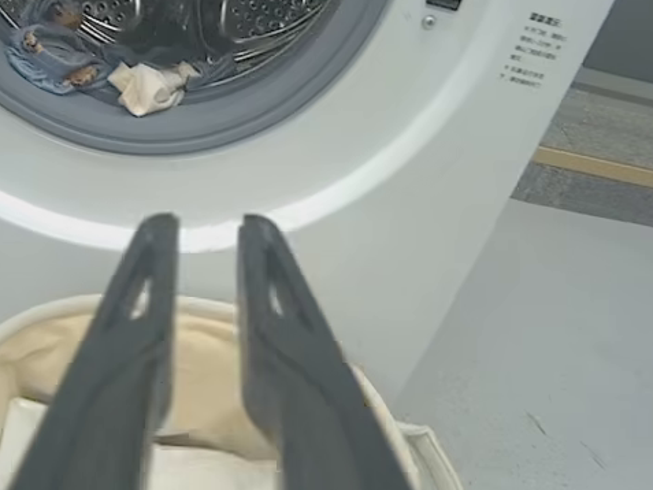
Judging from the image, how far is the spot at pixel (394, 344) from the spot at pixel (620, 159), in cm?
About 87.3 centimetres.
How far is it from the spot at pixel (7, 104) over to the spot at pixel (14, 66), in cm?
About 3.5 centimetres.
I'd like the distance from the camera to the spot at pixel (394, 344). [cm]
About 61.0 centimetres.
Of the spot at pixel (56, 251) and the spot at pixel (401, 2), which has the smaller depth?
The spot at pixel (401, 2).
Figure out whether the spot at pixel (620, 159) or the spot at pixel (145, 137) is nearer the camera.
The spot at pixel (145, 137).
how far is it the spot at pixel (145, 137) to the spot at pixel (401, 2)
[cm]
About 20.7 centimetres.
